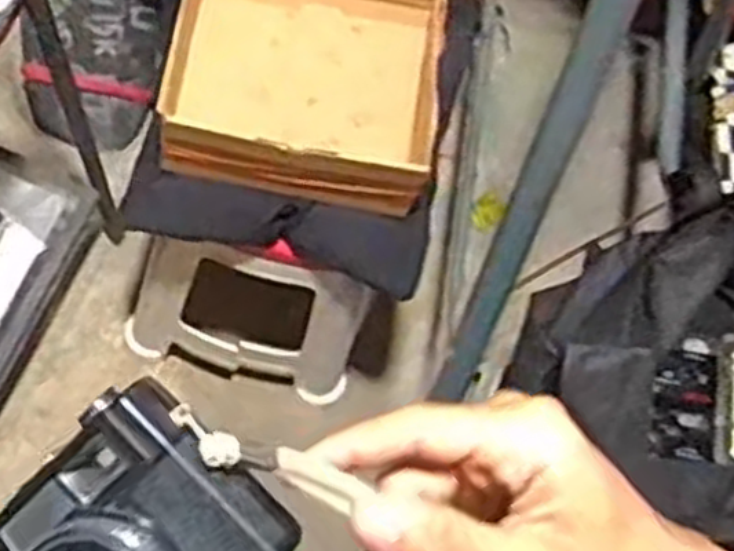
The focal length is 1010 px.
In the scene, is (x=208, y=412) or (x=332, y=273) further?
(x=208, y=412)

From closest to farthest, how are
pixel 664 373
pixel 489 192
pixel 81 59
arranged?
pixel 664 373 < pixel 81 59 < pixel 489 192

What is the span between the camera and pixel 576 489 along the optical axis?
32.0 cm

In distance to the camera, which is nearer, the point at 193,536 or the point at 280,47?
the point at 193,536

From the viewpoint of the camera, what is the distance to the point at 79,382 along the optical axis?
1.455m

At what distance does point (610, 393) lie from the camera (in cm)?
91.8

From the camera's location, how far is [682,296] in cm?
95.5

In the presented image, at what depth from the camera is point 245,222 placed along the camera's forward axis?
105.1 cm

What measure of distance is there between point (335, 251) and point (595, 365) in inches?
11.69

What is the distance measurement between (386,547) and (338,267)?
77.6cm

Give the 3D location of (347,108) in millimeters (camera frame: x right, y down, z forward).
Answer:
(-23, -178, 1098)

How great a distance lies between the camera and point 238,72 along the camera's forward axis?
1.121 meters

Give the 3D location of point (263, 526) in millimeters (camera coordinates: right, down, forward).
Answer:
(-30, 74, 294)

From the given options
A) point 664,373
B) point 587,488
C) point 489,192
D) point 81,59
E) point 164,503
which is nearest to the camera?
point 164,503

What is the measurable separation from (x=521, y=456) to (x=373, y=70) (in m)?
0.851

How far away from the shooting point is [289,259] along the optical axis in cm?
108.6

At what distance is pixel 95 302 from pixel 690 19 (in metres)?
0.898

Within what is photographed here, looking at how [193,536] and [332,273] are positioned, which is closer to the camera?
[193,536]

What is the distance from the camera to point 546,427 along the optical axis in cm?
32.1

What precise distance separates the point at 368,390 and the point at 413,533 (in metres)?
1.245

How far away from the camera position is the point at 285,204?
1037mm

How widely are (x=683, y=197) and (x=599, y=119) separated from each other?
0.706m

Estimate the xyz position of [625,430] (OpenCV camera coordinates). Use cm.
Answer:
(22.1, 13.6, 93.1)
